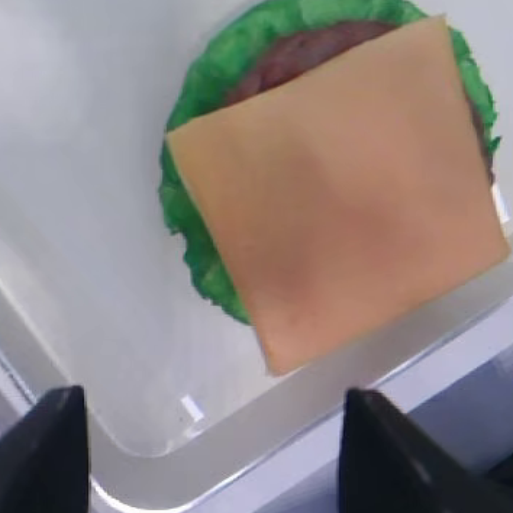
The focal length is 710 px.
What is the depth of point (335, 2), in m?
0.224
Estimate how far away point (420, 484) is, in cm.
8.5
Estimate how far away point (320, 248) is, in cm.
21.3
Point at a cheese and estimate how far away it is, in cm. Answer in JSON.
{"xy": [341, 190], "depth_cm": 20.9}
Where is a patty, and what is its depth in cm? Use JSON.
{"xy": [299, 52], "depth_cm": 20.5}
